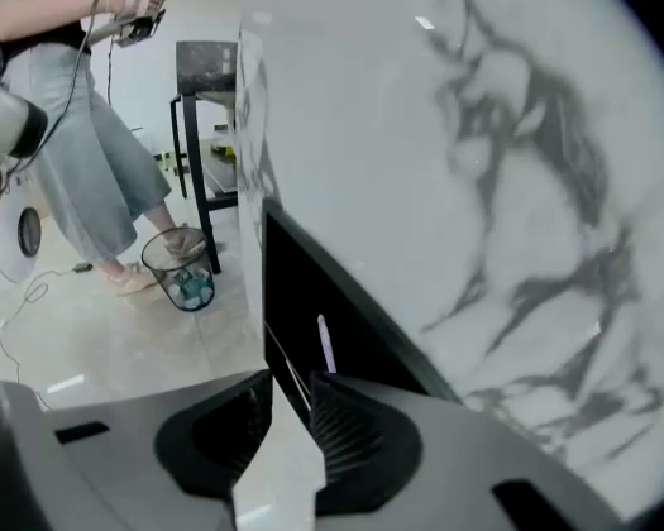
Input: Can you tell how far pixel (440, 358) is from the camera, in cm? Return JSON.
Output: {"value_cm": 7.6}
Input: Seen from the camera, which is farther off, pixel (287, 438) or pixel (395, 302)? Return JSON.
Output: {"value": "pixel (287, 438)"}
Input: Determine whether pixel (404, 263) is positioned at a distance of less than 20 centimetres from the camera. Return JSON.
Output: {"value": true}
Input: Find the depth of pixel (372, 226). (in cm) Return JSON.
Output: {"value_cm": 8.8}
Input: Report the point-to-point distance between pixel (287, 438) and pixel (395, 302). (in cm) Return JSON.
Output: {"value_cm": 59.4}
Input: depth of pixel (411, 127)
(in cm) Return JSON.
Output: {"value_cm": 5.9}
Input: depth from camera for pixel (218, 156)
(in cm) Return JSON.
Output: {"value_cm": 97.1}
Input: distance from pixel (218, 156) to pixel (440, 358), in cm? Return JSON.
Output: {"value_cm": 137.5}
